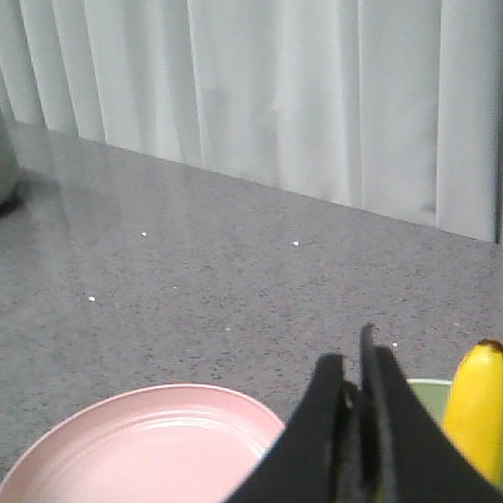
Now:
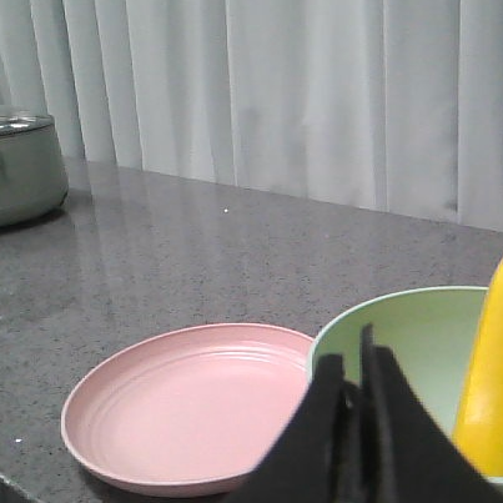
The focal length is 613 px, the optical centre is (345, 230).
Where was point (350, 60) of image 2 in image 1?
[322, 46]
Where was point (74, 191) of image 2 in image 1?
[30, 174]
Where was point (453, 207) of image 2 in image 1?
[431, 210]
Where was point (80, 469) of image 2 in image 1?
out of view
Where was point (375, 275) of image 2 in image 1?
[344, 299]
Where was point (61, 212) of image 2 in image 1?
[14, 204]
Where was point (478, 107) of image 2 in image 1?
[460, 109]
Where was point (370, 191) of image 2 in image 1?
[344, 185]
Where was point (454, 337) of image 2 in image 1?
hidden
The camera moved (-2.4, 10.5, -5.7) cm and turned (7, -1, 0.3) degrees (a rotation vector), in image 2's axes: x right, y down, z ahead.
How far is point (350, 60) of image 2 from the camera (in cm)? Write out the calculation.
In image 1: (322, 46)
Lens distortion: small
With the camera's turn undone = (322, 46) rotated by (-7, 1, -0.3) degrees = (332, 125)
Shift in y = 125 − 60 = 65 px
Pixels from centre = 125 − 230 = -105 px
Depth = (focal length × move down − pixels from centre × move ahead) / shift = (613 × 10.5 − (-105) × (-5.7)) / 65 = (6436.5 − 598.5) / 65 = 5838 / 65 = 89.8 cm
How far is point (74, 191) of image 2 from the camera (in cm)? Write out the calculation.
In image 1: (30, 174)
Lens distortion: small
With the camera's turn undone = (30, 174) rotated by (-7, 1, -0.3) degrees = (44, 251)
Shift in y = 251 − 191 = 60 px
Pixels from centre = 251 − 230 = 21 px
Depth = (focal length × move down − pixels from centre × move ahead) / shift = (613 × 10.5 − 21 × (-5.7)) / 60 = (6436.5 − (-119.7)) / 60 = 6556.2 / 60 = 109.3 cm
